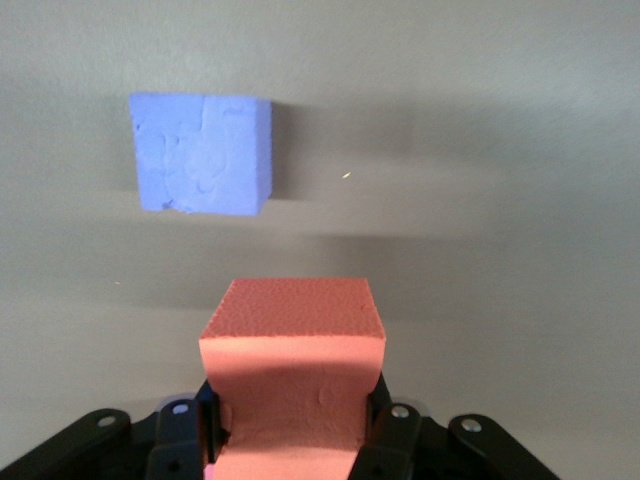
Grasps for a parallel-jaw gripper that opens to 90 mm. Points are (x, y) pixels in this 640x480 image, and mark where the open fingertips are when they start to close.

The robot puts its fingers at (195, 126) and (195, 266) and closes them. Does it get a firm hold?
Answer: No

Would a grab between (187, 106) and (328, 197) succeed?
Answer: No

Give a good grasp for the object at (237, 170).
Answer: [[206, 66], [216, 224]]

